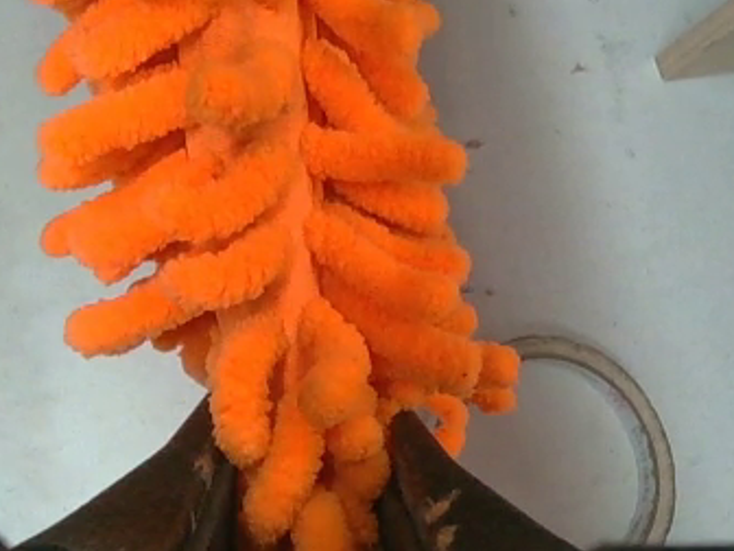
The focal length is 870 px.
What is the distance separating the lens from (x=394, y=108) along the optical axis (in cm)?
13.5

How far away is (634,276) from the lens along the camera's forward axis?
335mm

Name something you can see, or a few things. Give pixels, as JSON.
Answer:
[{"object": "tape ring", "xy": [621, 425]}]

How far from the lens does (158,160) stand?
0.409 feet

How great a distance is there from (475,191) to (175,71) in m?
0.213

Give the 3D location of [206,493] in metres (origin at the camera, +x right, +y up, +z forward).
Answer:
(-0.018, -0.024, 0.094)

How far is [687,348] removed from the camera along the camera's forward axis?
0.334m

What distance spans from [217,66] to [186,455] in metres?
0.049

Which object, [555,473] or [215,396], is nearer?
[215,396]

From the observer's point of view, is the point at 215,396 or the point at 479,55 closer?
the point at 215,396

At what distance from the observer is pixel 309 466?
111 millimetres

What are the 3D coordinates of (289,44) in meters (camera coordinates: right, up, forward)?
(-0.011, 0.032, 0.119)

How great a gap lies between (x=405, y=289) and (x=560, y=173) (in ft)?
0.735

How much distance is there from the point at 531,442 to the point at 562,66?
0.149m

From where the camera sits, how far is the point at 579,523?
30.2cm

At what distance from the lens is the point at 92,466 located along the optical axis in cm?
25.5

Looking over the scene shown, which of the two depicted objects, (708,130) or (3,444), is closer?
(3,444)

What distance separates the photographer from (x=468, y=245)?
0.314m
